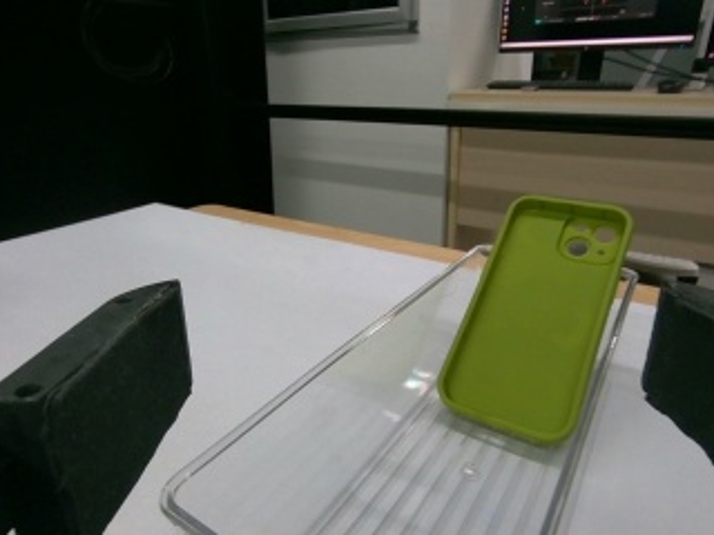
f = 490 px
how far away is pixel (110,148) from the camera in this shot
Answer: 1451 millimetres.
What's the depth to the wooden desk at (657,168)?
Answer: 1231 millimetres.
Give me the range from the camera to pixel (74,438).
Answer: 62 millimetres.
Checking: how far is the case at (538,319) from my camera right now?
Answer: 280 millimetres.
